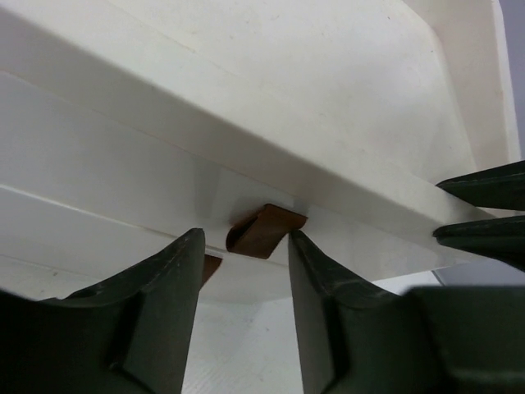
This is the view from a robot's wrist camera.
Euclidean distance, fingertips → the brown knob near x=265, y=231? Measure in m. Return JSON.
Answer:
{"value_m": 0.017}
